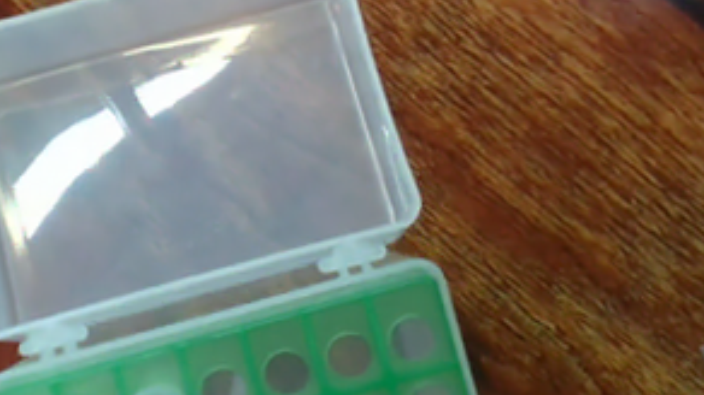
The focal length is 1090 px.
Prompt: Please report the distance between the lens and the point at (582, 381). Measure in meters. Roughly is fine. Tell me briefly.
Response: The point at (582, 381) sits 0.42 meters from the camera.

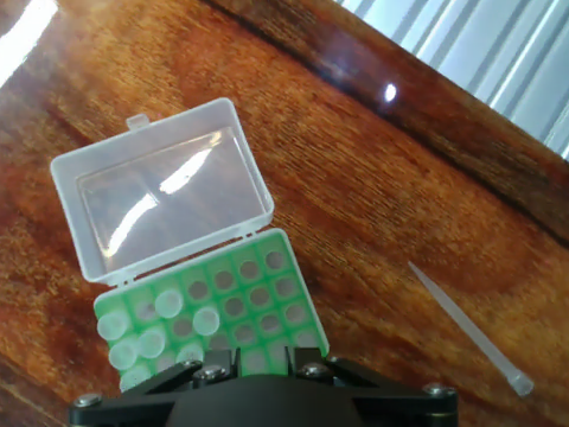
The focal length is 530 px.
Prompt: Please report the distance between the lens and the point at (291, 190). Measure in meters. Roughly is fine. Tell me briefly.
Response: The point at (291, 190) sits 0.45 meters from the camera.

